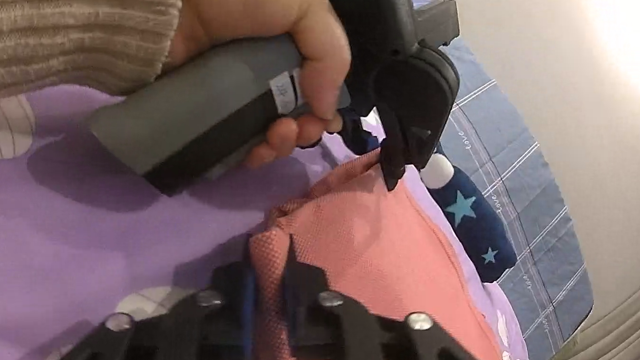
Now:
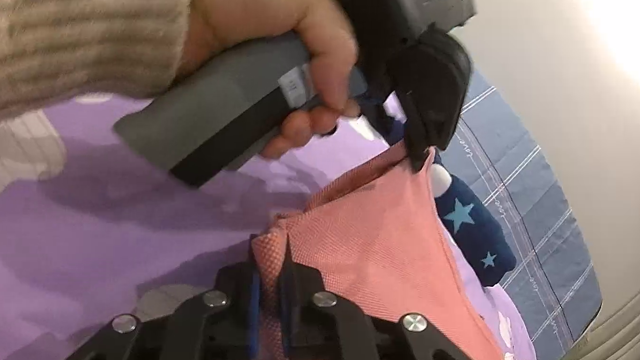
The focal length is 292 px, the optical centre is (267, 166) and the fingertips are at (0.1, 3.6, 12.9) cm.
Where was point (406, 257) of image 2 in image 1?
[407, 254]
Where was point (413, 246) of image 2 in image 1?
[414, 243]
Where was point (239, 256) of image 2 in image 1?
[233, 256]
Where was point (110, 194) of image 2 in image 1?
[86, 181]
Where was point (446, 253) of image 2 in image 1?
[446, 250]
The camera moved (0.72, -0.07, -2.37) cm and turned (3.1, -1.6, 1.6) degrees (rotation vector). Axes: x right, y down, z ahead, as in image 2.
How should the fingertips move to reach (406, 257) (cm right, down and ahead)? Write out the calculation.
Same point in image 1: (407, 254)
Lens distortion: too large to triangulate
Depth by eye ≈ 21.2 cm
Right of the camera ≈ 11.5 cm
Down from the camera ≈ 7.4 cm
From the fingertips = (right, down, depth) - fingertips = (11.5, 7.4, 21.2) - (0.1, 3.6, 12.9) = (11.4, 3.8, 8.3) cm
Between the fingers? no
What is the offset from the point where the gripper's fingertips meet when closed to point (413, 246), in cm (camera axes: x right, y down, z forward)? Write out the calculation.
Same point in image 1: (414, 243)
Lens distortion: too large to triangulate
Depth by eye ≈ 22.5 cm
Right of the camera ≈ 12.8 cm
Down from the camera ≈ 7.0 cm
From the fingertips = (right, down, depth) - fingertips = (12.8, 7.0, 22.5) - (0.1, 3.6, 12.9) = (12.7, 3.4, 9.6) cm
Between the fingers? no
